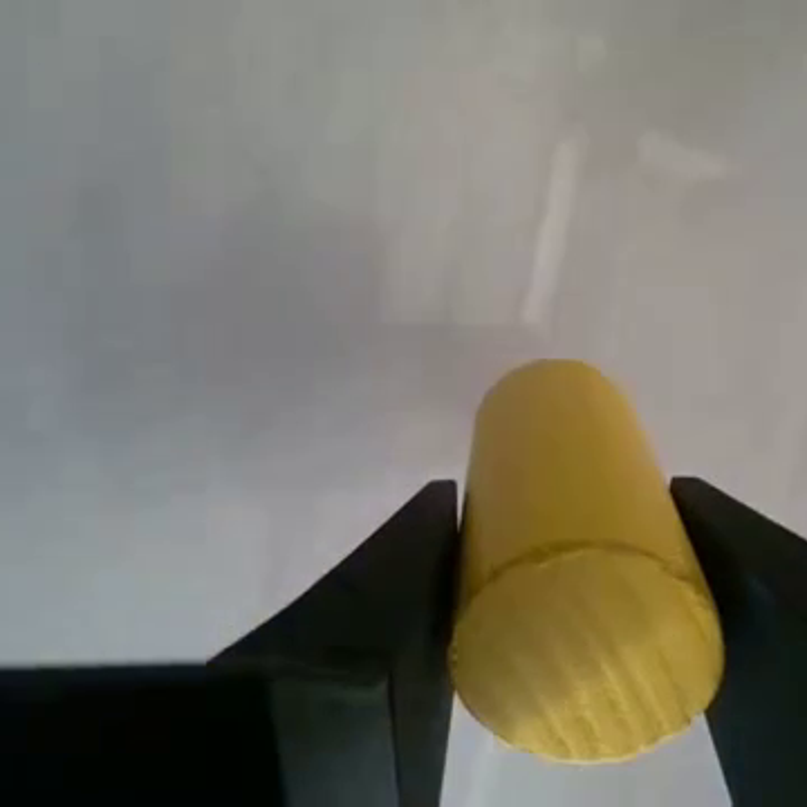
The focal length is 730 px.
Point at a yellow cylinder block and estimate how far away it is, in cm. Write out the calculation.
Pixel: (577, 559)
Edges: (463, 551), (702, 575)
Size in the image = √((702 - 463)² + (575 - 551)²) = 240 px
Physical size ≈ 2.8 cm
Distance = focal length × physical size / size in the image = 730 × 2.8 / 240 = 8.5 cm
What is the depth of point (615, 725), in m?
0.09
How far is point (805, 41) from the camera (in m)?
0.18
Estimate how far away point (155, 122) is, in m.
0.15
